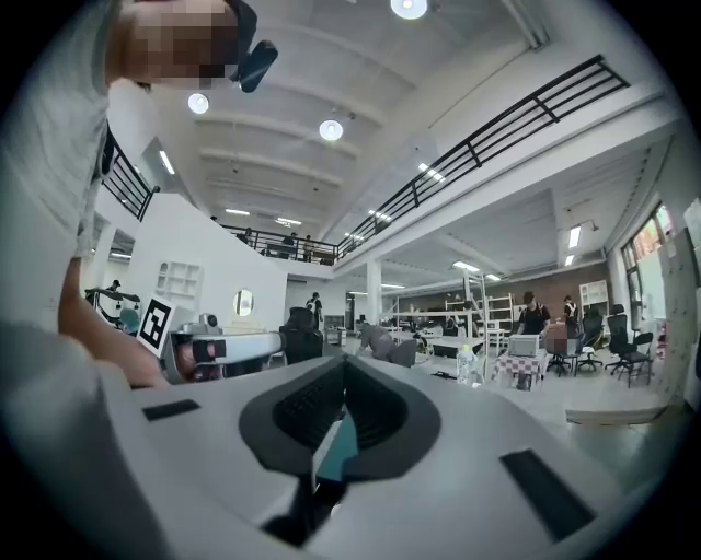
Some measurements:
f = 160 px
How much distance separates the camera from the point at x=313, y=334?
Roughly 130.8 centimeters.
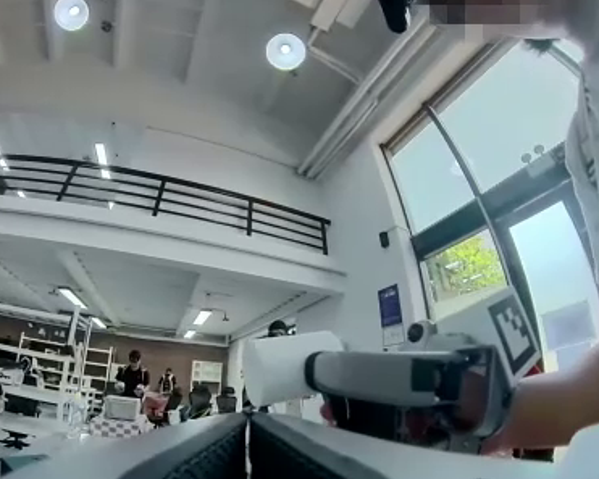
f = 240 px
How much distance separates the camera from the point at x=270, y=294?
Roughly 413.4 centimeters.
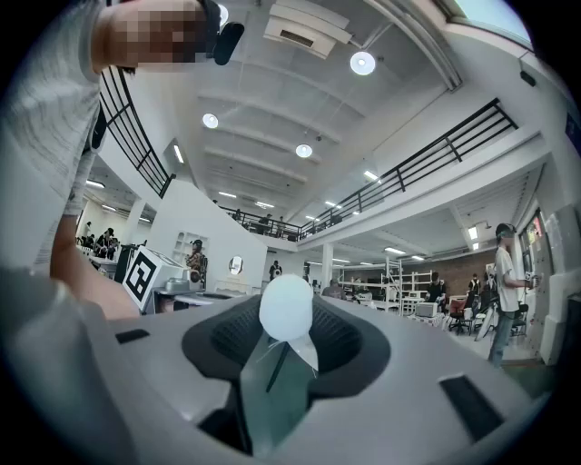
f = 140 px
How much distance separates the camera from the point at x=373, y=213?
Roughly 263.4 centimeters.
